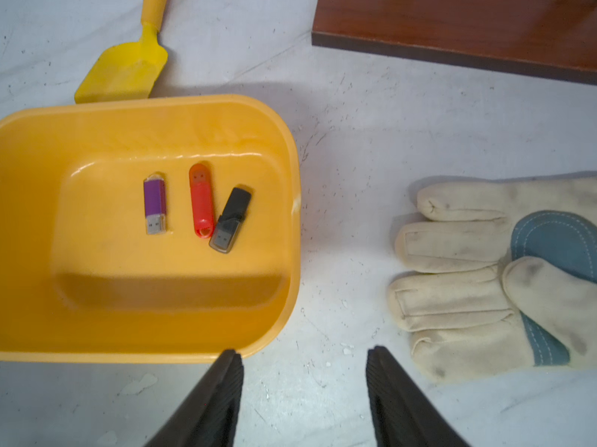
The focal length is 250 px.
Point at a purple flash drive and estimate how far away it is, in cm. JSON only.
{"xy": [155, 197], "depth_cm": 23.3}
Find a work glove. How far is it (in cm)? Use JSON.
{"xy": [541, 256], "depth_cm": 20.1}
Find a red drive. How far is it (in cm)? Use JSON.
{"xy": [200, 179], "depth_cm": 23.1}
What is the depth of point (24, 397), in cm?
23.0
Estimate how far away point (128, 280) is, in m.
0.233
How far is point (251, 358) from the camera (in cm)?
21.7
